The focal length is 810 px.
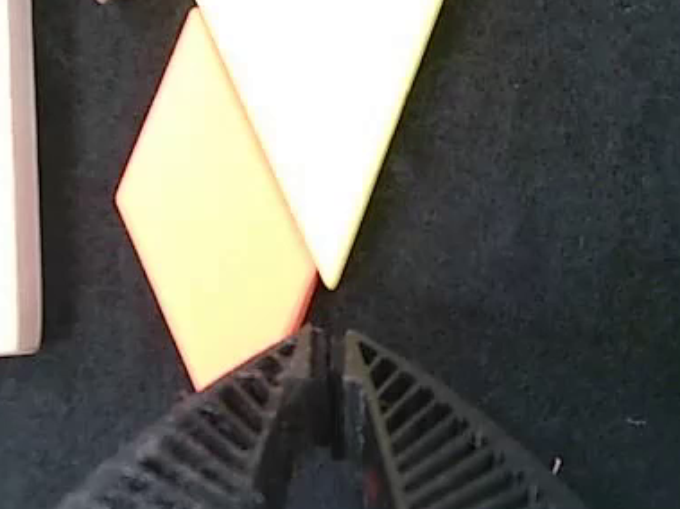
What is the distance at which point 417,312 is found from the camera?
0.134 m

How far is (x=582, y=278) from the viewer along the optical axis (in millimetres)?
132

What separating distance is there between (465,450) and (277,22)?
0.075 meters

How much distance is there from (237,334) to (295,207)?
0.074ft

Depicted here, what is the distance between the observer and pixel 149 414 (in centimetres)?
13.6

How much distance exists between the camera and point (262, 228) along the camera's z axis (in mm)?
133

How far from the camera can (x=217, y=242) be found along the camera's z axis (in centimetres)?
13.4

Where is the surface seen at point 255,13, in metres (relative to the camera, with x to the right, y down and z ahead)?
(-0.014, -0.040, 0.134)

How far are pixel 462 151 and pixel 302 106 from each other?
0.027 metres

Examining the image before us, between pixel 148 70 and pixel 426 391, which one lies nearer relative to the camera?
pixel 426 391

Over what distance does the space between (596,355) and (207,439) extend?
6.5 cm

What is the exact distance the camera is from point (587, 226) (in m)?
0.132

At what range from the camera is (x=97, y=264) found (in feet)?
0.452

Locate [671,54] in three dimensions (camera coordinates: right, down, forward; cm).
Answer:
(5.5, -3.3, 13.3)

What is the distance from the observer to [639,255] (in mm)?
132

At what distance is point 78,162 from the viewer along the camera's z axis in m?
0.139

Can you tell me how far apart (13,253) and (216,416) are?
1.92 inches

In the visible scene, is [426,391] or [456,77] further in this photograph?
[456,77]

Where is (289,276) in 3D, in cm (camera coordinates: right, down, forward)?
(-0.8, 0.4, 13.2)
